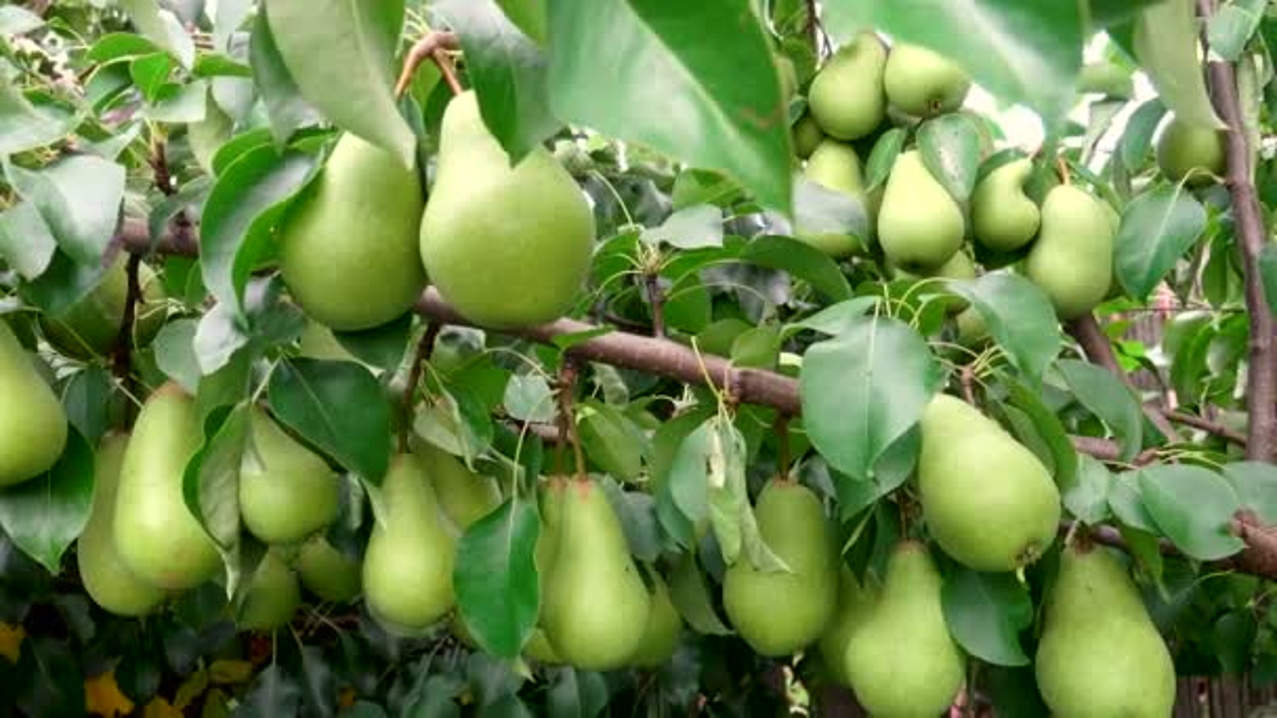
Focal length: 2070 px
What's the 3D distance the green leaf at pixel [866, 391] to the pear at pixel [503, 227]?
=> about 21.1 cm
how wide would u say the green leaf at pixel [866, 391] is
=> about 5.5 cm
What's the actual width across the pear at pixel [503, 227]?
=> about 6.4 cm
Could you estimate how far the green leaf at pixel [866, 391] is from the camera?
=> about 89.0 cm
